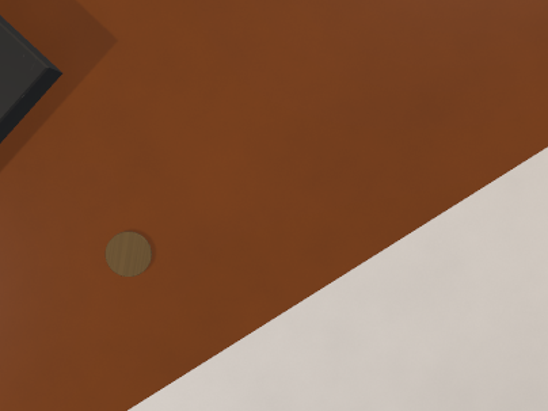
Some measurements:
Q: Estimate how far from the lens the coin at (128, 254) is. (Unit: cm) Just the number.
A: 26.6
Q: How far away from the viewer does point (349, 115) sit (cm)? Just the number.
A: 27.1
Q: What's the range from the camera to point (375, 242) (cm)? Just the number.
A: 27.9
